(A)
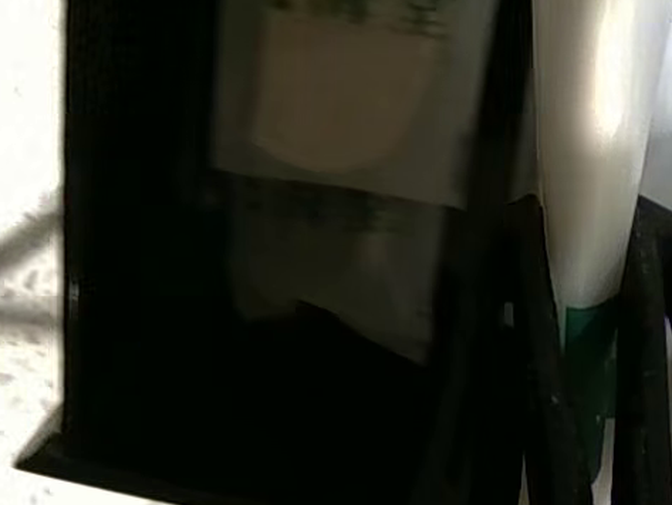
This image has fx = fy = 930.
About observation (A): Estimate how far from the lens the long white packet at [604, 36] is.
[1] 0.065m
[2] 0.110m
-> 2
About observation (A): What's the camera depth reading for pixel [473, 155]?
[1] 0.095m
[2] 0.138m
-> 2
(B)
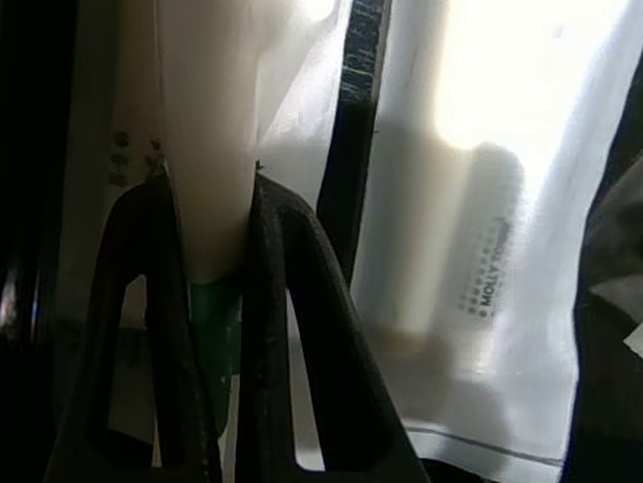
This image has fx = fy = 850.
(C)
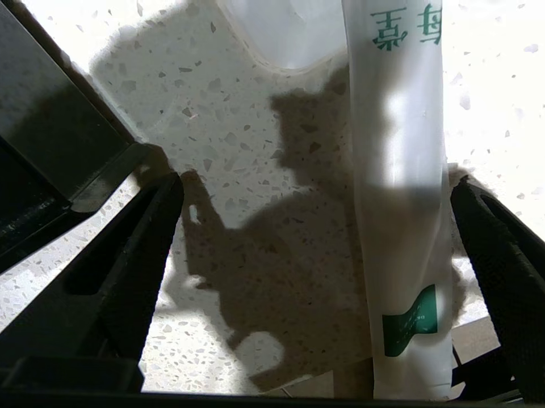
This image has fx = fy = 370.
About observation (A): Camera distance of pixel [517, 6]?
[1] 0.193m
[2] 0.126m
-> 2
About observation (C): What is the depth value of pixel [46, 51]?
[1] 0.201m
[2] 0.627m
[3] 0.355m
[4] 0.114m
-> 4
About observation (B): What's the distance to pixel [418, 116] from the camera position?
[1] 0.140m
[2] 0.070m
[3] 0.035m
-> 1
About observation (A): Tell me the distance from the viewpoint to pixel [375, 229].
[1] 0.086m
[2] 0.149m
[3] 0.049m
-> 2
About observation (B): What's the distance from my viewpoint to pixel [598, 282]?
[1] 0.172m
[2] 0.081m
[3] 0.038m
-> 1
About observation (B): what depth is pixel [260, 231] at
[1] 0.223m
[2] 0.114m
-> 2
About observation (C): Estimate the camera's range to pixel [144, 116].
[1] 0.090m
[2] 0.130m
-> 2
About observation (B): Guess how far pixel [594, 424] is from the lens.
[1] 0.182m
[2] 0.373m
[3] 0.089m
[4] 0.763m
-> 1
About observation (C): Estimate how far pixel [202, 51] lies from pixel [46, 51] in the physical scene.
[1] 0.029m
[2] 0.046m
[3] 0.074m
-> 2
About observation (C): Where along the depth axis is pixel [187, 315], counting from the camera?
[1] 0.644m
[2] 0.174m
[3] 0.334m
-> 2
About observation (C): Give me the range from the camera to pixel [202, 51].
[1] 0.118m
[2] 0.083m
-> 1
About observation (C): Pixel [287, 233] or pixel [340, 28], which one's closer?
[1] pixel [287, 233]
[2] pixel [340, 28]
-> 2
